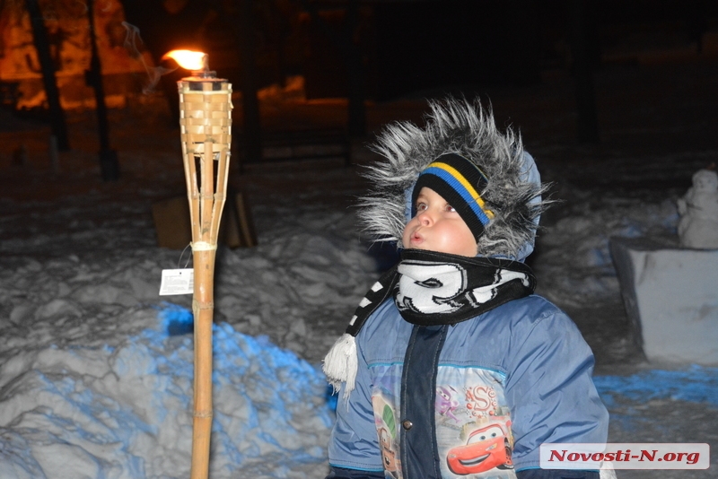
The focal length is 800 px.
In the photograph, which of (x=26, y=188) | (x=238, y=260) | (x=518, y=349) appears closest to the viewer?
(x=518, y=349)

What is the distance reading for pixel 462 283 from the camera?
6.78 feet

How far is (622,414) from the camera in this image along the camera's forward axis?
4.98 metres

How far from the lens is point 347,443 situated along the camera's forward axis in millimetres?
2229

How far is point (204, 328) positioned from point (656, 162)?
1232 cm

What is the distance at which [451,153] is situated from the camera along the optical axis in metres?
2.16

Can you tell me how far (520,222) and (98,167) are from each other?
1541cm

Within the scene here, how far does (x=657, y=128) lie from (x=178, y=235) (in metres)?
13.0

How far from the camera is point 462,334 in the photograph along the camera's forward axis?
6.77 ft

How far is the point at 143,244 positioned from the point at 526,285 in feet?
23.8

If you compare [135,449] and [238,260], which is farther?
[238,260]

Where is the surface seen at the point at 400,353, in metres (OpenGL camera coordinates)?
(0.11, -0.30, -2.12)

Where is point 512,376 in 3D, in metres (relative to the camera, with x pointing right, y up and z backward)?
(0.38, -0.34, -1.98)

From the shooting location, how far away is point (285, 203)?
11.3 metres

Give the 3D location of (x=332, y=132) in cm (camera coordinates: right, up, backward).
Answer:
(-57, 232, -1741)

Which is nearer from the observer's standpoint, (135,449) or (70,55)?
(135,449)

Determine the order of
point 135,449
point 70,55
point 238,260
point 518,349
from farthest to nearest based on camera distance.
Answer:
1. point 70,55
2. point 238,260
3. point 135,449
4. point 518,349

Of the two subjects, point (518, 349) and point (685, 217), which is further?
point (685, 217)

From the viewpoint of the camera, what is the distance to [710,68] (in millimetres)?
26672

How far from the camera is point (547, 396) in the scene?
75.4 inches

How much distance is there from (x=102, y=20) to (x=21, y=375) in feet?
109

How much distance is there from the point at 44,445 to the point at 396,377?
2.66m

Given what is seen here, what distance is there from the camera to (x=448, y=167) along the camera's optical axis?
214 centimetres
